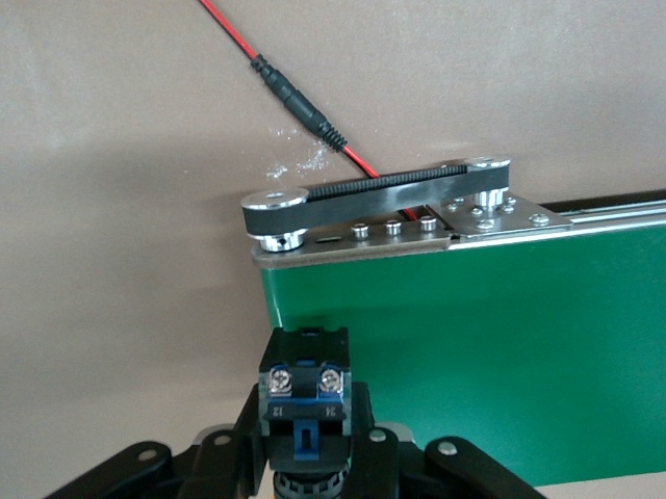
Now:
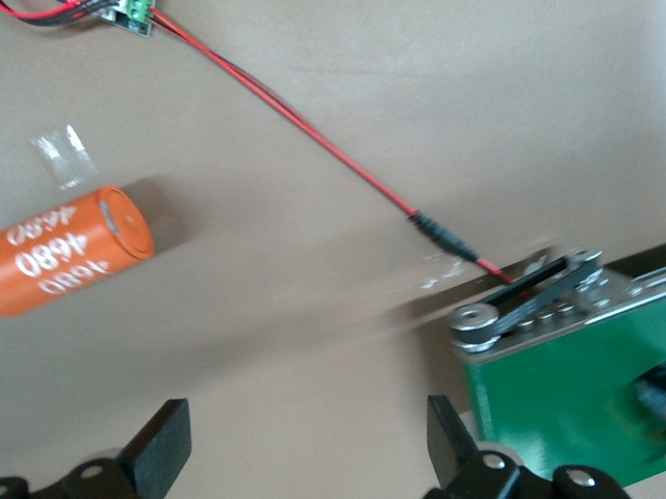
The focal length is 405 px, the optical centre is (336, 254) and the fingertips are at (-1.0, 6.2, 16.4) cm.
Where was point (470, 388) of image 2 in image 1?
[270, 308]
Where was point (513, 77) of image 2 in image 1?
out of view
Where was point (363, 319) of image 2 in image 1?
[179, 202]
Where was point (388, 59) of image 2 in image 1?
out of view
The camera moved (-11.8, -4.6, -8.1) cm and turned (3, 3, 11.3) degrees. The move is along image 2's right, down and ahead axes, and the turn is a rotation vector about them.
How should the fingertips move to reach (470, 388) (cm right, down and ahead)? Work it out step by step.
Match in image 1: (270, 308)
Lens distortion: small
Corrected for the turn = (270, 308) rotated by (-3, -3, -11.3) degrees = (262, 344)
Disparity in x = 262 - 470 = -208 px
Pixels from centre = 262 - 336 = -74 px
Depth = (focal length · move right - pixels from centre · move ahead) / disparity = (405 · (-11.8) - (-74) · (-8.1)) / (-208) = (-4779 - 599.4) / (-208) = -5378.4 / (-208) = 25.9 cm
Right of the camera ≈ 8.7 cm
Down from the camera ≈ 8.7 cm
Offset = (right, down, depth) - fingertips = (8.7, 8.7, 25.9) - (-1.0, 6.2, 16.4) = (9.7, 2.5, 9.5) cm
Between the fingers? no
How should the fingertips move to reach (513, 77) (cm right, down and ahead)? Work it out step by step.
Match in image 1: out of view, so can't triangulate
Depth ≈ 26.6 cm
Right of the camera ≈ 11.8 cm
Down from the camera ≈ -11.8 cm
Offset = (right, down, depth) - fingertips = (11.8, -11.8, 26.6) - (-1.0, 6.2, 16.4) = (12.8, -18.0, 10.2) cm
Between the fingers? no
